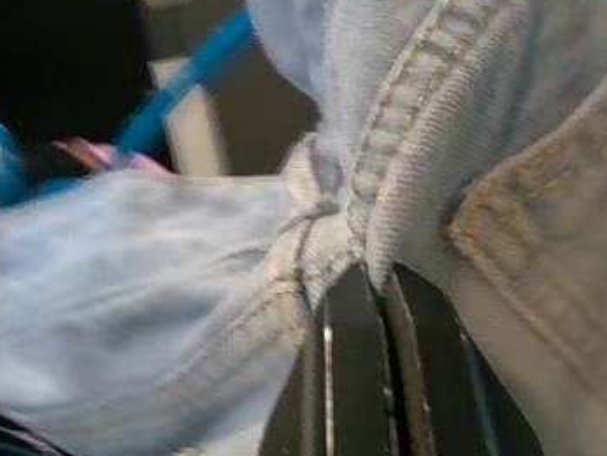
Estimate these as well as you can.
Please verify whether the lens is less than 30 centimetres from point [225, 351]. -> yes
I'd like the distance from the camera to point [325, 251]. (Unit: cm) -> 12.6 centimetres
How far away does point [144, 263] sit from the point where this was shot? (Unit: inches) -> 6.6 inches
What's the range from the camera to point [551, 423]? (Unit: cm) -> 10.8 centimetres
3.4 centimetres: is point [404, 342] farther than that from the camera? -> yes
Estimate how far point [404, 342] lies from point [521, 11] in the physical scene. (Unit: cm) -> 5.3 centimetres
